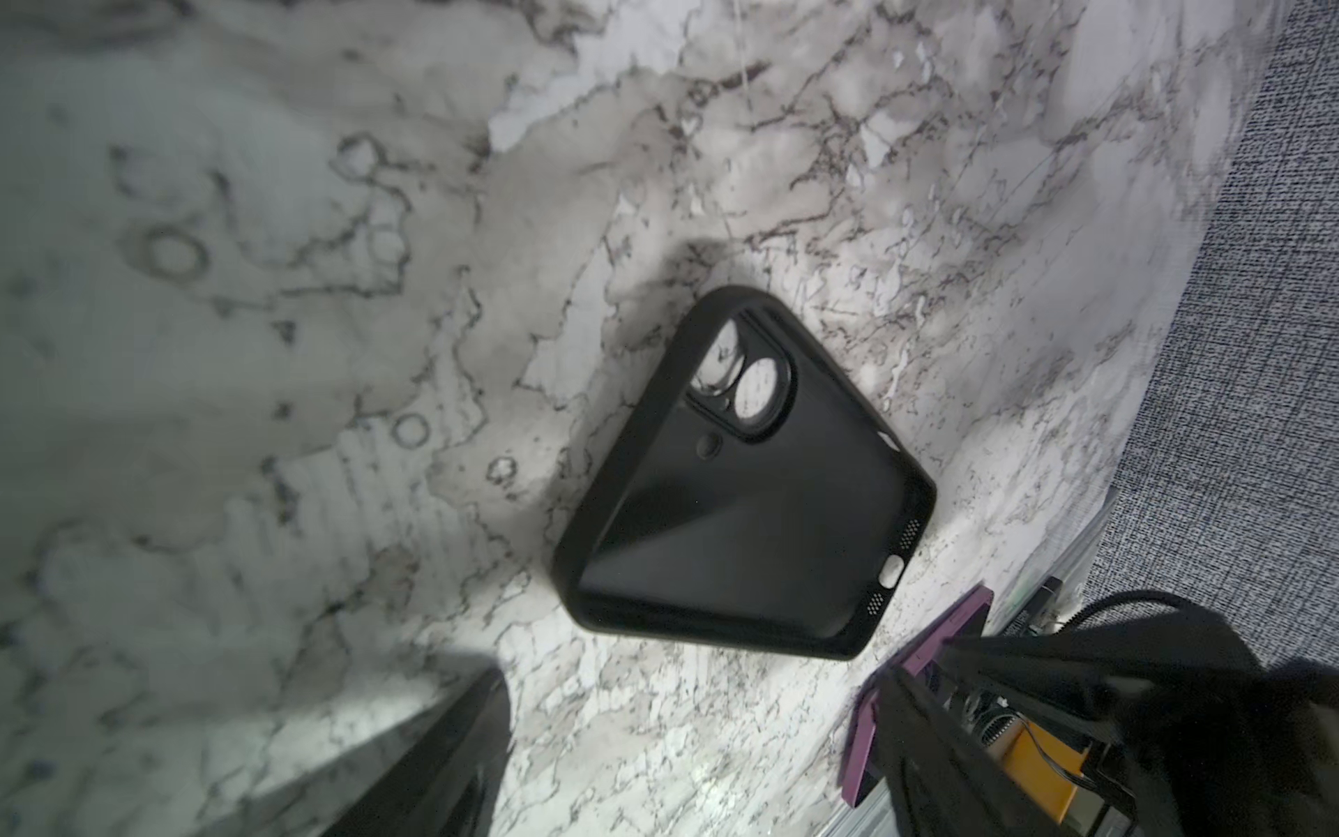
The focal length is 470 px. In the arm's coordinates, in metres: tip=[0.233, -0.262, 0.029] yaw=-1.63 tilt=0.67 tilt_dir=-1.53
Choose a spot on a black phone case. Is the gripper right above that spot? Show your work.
Black phone case: pixel (736, 527)
Spot straight below the gripper: (629, 635)
Offset right in the picture ≈ 0.035 m
Offset up in the picture ≈ 0.011 m
Picture right, in the arm's axes = (cos(yaw), sin(yaw)) = (cos(-1.63), sin(-1.63)) = (-0.059, -0.998)
Picture up, in the arm's axes = (-sin(yaw), cos(yaw)) = (0.998, -0.059)
Move = offset right × picture right + offset up × picture up = 0.035 × (-0.059, -0.998) + 0.011 × (0.998, -0.059) = (0.009, -0.036) m
Goal = tip + move = (0.233, -0.262) + (0.009, -0.036) = (0.242, -0.298) m
Distance to move = √(0.009² + (-0.036)²) = 0.037 m
Lined up (within 0.02 m)? 0.037 ≥ 0.02, so no
